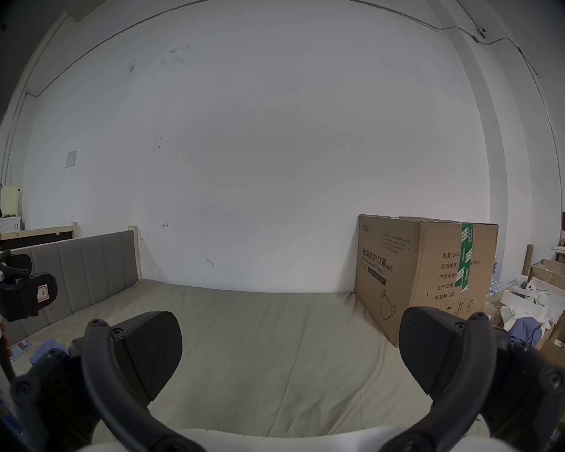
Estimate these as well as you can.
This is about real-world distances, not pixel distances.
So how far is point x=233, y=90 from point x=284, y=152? About 57.7 centimeters
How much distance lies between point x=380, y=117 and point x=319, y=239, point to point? About 92.2 centimeters
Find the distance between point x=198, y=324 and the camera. About 75.6 centimeters
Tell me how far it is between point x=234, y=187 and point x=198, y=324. About 78.0 centimeters
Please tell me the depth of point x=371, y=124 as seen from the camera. About 109.0 centimeters
